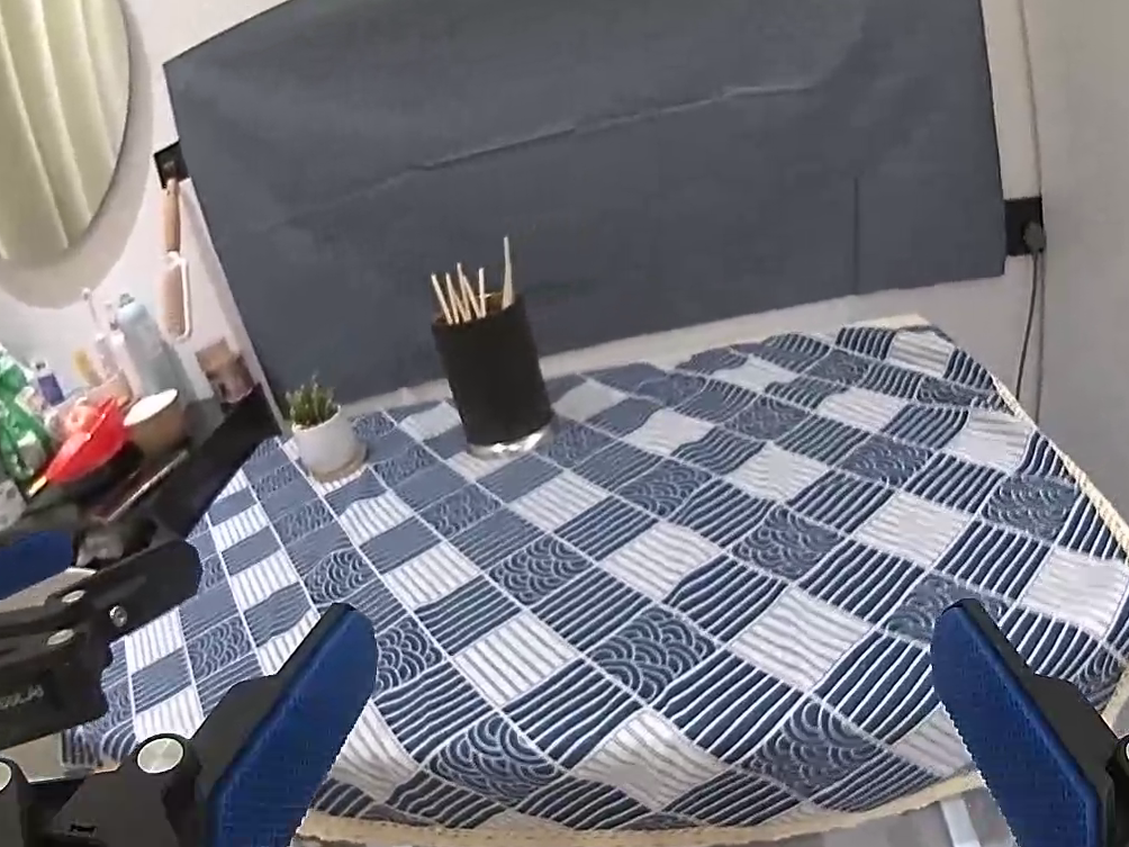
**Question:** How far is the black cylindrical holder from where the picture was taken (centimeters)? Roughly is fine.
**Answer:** 74 centimetres

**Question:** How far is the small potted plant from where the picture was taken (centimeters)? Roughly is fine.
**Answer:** 78 centimetres

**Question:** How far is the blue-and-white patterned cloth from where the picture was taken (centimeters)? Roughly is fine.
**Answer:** 56 centimetres

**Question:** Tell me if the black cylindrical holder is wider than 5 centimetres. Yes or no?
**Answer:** Yes

